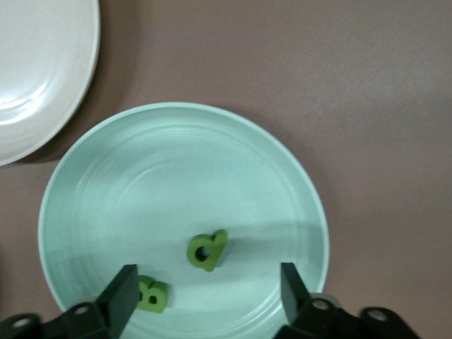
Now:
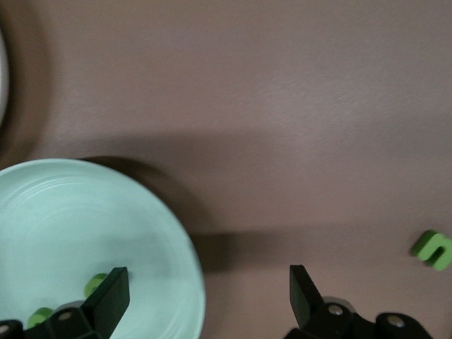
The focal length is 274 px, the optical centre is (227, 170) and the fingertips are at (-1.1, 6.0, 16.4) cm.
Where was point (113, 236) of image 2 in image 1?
[213, 192]
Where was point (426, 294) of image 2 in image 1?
out of view
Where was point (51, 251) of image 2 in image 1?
[146, 214]
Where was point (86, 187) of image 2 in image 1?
[184, 138]
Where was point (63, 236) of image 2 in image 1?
[158, 197]
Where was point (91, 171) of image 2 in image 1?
[193, 117]
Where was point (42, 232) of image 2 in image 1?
[135, 193]
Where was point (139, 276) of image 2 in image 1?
[245, 238]
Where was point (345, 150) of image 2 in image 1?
out of view
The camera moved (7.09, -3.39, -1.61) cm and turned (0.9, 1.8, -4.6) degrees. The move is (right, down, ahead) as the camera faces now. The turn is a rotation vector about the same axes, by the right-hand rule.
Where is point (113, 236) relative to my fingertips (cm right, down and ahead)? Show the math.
In image 1: (213, 192)
Lens distortion: small
Without the rotation = (213, 192) rotated by (-0.9, -1.8, 4.6) degrees = (202, 195)
Shift in x = 202 - 113 = 89 px
Pixels from centre = 202 - 227 = -25 px
Depth = (focal length × move right - pixels from centre × move ahead) / shift = (274 × 7.09 - (-25) × (-1.61)) / 89 = (1942.66 - 40.25) / 89 = 1902.41 / 89 = 21.4 cm
Right of the camera = (x - centre x) × depth / focal length = (113 - 227) × 21.4 / 274 = -8.9 cm
Down from the camera = (y - centre y) × depth / focal length = (236 - 170) × 21.4 / 274 = 5.2 cm
Offset = (right, down, depth) - fingertips = (-8.9, 5.2, 21.4) - (-1.1, 6.0, 16.4) = (-7.8, -0.8, 5.0) cm
Between the fingers? no
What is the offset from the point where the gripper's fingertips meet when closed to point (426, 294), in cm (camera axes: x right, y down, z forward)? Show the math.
In image 1: out of view, so can't triangulate
Depth by eye ≈ 21.5 cm
Right of the camera ≈ 15.8 cm
Down from the camera ≈ 9.8 cm
Offset = (right, down, depth) - fingertips = (15.8, 9.8, 21.5) - (-1.1, 6.0, 16.4) = (16.9, 3.8, 5.1) cm
Between the fingers? no
